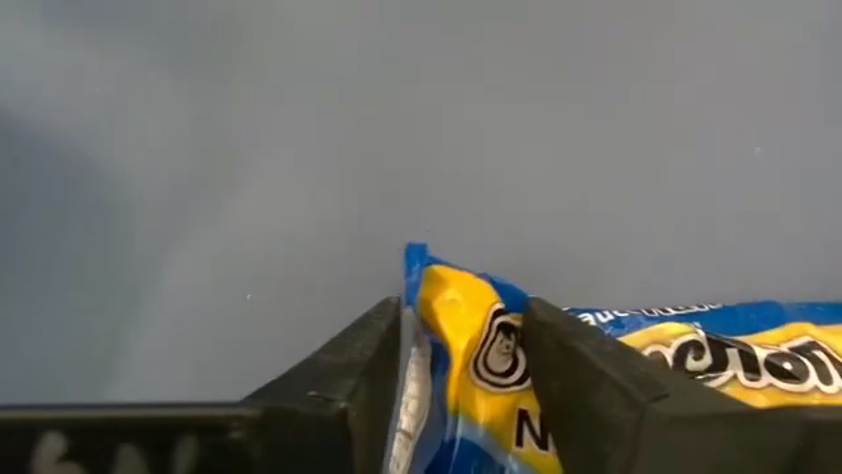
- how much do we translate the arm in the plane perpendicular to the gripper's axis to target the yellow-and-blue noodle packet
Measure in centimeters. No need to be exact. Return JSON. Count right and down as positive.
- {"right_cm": 7, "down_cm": 0}
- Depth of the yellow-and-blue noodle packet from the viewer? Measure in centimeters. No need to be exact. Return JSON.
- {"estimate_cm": 10}
